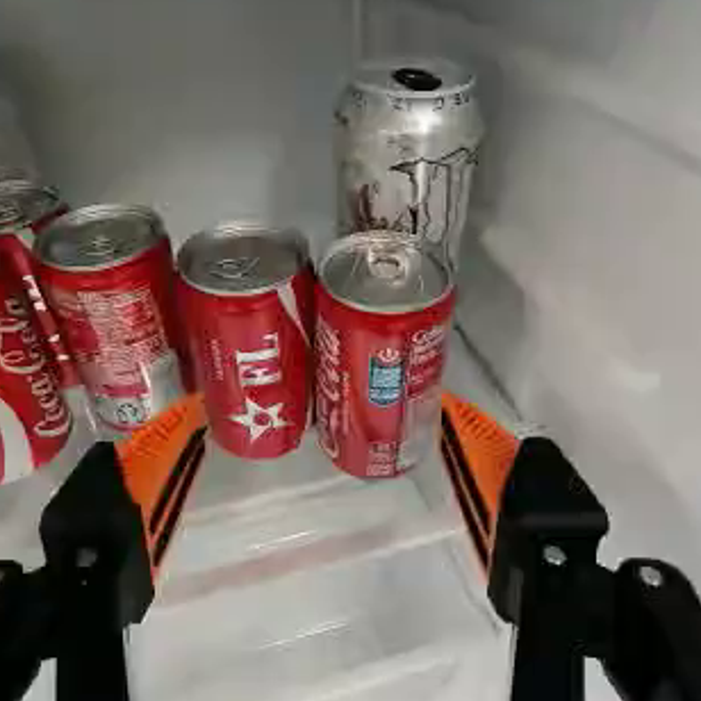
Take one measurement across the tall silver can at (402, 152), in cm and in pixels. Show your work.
Real size ≈ 6.1 cm
Endpoints: (336, 140), (475, 167)
Apparent size = sqrt((475 - 336)^2 + (167 - 140)^2) = 142 px
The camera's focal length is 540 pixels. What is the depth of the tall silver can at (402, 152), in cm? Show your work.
Distance from the camera = focal length * real size / apparent size = 540 * 6.1 / 142 = 23.2 cm
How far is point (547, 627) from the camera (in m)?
0.106
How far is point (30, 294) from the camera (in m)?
0.251
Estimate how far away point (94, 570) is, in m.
0.117
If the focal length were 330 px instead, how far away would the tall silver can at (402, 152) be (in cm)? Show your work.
Distance from the camera = focal length * real size / apparent size = 330 * 6.1 / 142 = 14.2 cm
